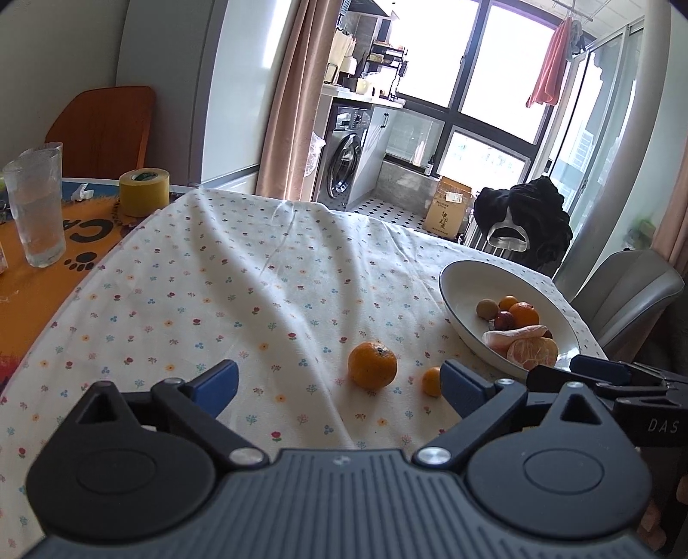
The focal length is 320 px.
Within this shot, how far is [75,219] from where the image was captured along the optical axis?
33.8 cm

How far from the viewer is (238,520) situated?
4.1 centimetres

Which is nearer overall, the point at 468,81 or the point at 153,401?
the point at 153,401

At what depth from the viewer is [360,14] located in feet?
6.676

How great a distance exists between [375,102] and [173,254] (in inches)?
75.56

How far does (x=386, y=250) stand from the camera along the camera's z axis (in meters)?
0.459

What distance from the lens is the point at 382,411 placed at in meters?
0.237

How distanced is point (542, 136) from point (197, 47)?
258.0cm

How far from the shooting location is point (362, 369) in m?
0.241

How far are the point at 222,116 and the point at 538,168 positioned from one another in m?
2.437

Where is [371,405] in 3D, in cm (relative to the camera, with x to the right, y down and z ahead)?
(2.4, 9.4, 24.0)

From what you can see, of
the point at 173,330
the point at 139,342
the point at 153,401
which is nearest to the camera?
the point at 153,401

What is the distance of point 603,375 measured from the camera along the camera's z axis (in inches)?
7.09

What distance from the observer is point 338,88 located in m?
1.405

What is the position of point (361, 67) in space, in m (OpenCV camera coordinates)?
(0.187, -1.906, 2.302)

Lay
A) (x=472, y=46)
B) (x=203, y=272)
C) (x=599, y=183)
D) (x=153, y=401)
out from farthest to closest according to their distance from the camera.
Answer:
(x=472, y=46), (x=599, y=183), (x=203, y=272), (x=153, y=401)

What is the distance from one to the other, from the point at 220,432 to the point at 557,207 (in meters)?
1.377

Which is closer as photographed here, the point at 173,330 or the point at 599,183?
the point at 173,330

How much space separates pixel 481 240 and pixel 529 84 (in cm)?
185.9

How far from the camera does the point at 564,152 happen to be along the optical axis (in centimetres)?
163.3

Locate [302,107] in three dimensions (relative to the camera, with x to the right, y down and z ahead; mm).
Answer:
(-145, -693, 1095)

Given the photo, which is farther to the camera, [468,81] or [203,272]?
[468,81]

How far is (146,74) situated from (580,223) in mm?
1851
